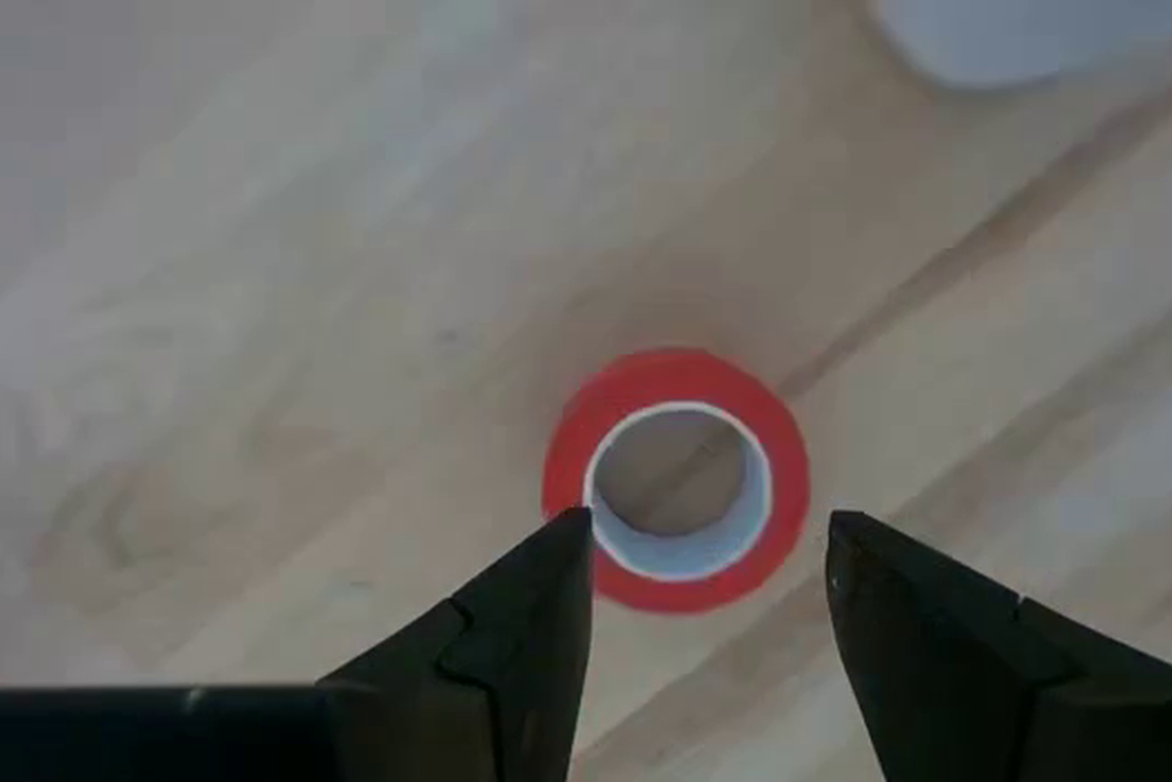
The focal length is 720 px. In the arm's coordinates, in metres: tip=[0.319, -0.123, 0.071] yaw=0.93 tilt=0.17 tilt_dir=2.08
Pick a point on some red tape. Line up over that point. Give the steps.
Red tape: at (676, 475)
Going straight down, the gripper lands at: (658, 424)
Offset right in the image ≈ 0.005 m
Offset up in the image ≈ -0.013 m
Image right, in the arm's axes = (cos(yaw), sin(yaw)) = (cos(0.93), sin(0.93)) = (0.598, 0.802)
Image up, in the arm's axes = (-sin(yaw), cos(yaw)) = (-0.802, 0.598)
Move = offset right × image right + offset up × image up = 0.005 × (0.598, 0.802) + (-0.013) × (-0.802, 0.598) = (0.013, -0.004) m
New position = tip + move = (0.319, -0.123) + (0.013, -0.004) = (0.332, -0.127) m
Length of the move = √(0.013² + (-0.004)²) = 0.014 m
Lined up already (within 0.02 m)? 0.014 < 0.02, so yes
